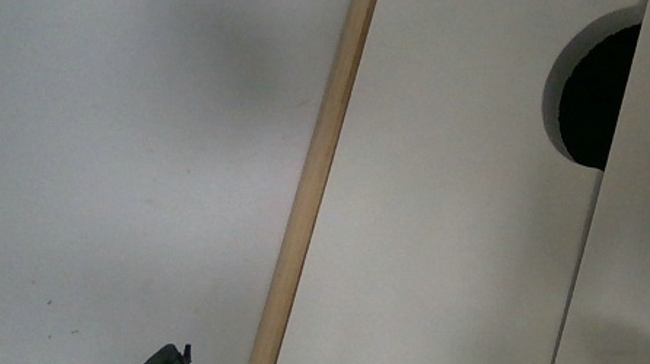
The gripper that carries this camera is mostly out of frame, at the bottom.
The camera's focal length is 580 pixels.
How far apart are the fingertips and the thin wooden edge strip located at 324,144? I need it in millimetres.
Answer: 139
